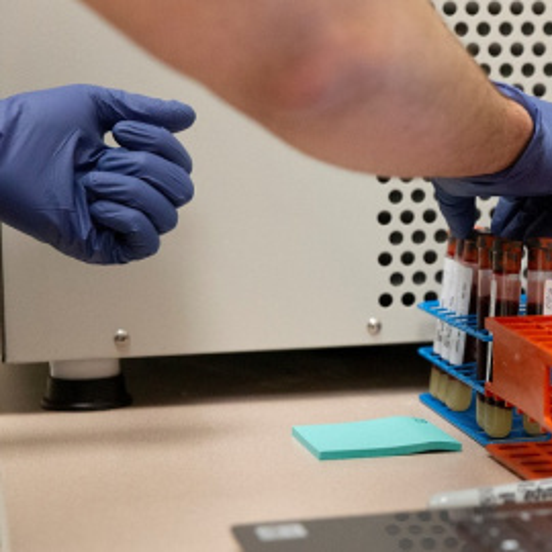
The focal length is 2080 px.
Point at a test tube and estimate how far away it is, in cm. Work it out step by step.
Pixel: (503, 309)
Edge pixels: (495, 436), (508, 240)
Apparent size = sqrt((508 - 495)**2 + (436 - 240)**2) = 196 px
Physical size ~ 10.2 cm
Depth = focal length * physical size / apparent size = 2080 * 10.2 / 196 = 108.2 cm
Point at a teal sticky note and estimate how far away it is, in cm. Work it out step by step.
Pixel: (373, 438)
Edge pixels: (297, 438), (456, 440)
Apparent size = sqrt((456 - 297)**2 + (440 - 438)**2) = 159 px
Physical size ~ 8.1 cm
Depth = focal length * physical size / apparent size = 2080 * 8.1 / 159 = 106.0 cm
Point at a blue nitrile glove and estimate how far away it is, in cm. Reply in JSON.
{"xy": [540, 180], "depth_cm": 105.5}
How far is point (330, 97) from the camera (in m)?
0.863
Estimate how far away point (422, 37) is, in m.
0.876
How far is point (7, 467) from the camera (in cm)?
102.6
